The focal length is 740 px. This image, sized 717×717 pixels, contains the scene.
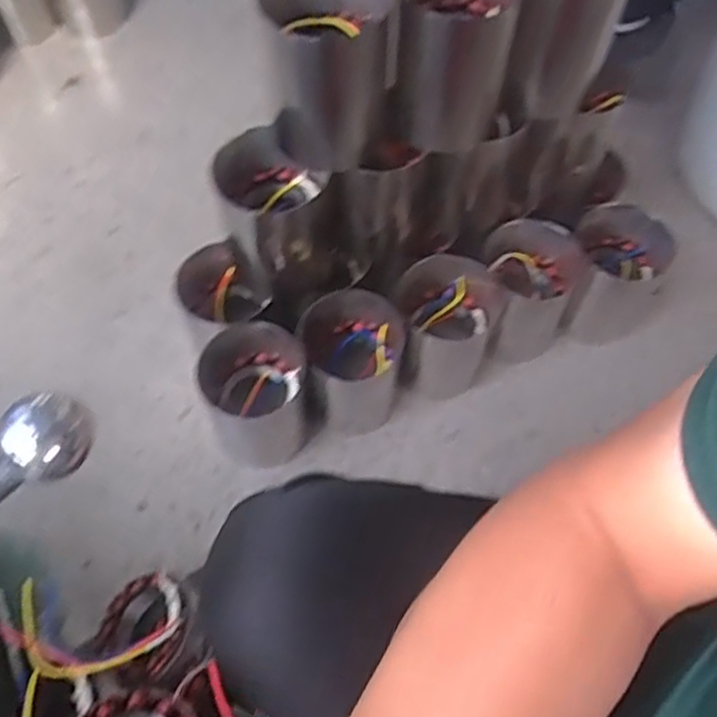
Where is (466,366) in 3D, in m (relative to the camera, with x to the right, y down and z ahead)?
(0.137, 0.011, 0.940)

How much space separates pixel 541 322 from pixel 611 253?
16.6cm

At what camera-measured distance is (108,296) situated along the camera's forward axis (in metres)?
1.11

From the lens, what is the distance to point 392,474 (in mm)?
951

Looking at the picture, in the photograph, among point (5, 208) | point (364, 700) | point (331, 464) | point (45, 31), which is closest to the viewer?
point (364, 700)

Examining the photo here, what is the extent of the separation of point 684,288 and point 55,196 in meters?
0.93

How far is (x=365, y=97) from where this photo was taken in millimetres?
769

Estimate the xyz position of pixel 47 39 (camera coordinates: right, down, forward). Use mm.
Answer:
(-550, -565, 1311)

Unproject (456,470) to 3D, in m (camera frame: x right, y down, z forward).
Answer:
(0.129, 0.147, 0.974)

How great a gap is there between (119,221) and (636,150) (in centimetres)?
75.9

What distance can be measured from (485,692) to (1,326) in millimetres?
908

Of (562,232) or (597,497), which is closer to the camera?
(597,497)

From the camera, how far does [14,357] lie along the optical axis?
98.2 centimetres

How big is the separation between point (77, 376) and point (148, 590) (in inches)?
12.49

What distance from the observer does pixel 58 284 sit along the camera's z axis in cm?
109.6

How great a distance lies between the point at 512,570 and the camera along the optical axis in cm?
34.8

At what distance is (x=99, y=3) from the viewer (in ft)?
4.33

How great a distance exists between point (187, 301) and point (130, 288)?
265 mm

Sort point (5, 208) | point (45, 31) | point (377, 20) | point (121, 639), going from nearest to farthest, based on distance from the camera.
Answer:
point (377, 20) < point (121, 639) < point (5, 208) < point (45, 31)

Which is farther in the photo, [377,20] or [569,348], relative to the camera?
[569,348]

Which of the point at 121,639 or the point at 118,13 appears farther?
the point at 118,13

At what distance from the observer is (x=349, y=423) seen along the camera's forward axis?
3.116ft

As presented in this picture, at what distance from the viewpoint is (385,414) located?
95.6cm
